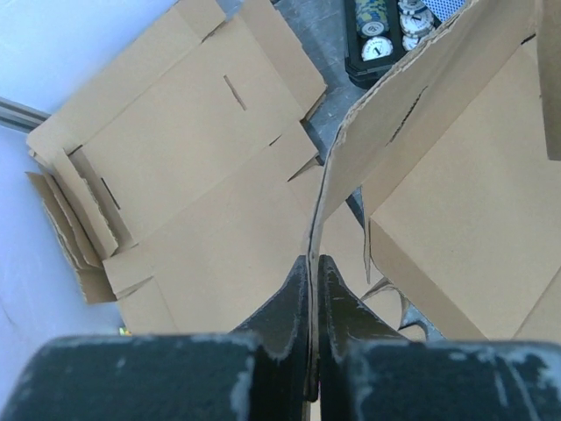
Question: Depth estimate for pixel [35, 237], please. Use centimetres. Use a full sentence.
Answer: Relative to the camera, pixel [35, 237] sits at a depth of 57.6 cm.

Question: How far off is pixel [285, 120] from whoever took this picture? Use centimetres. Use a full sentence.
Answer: From where the picture was taken, pixel [285, 120] is about 51.3 cm away.

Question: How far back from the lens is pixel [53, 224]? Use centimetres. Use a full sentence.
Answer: Measured from the camera, pixel [53, 224] is 61.6 cm away.

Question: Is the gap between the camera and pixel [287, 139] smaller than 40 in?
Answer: yes

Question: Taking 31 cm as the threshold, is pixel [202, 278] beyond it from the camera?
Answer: yes

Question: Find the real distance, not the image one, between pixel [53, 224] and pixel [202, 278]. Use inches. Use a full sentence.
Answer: The straight-line distance between pixel [53, 224] and pixel [202, 278] is 10.2 in.

